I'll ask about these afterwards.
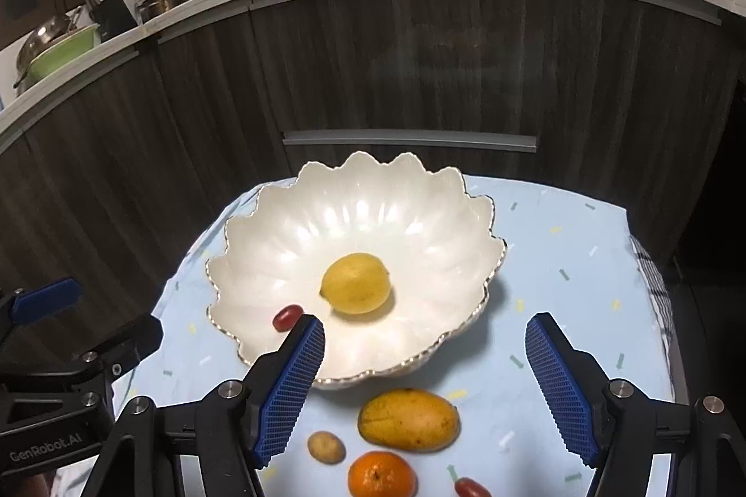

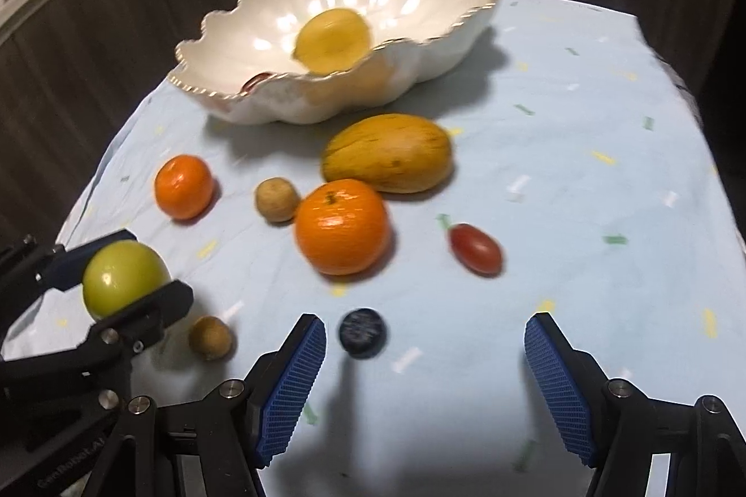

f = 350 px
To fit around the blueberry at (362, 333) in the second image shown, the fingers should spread 2.2cm.
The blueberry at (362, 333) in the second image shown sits 14.0cm from the camera.
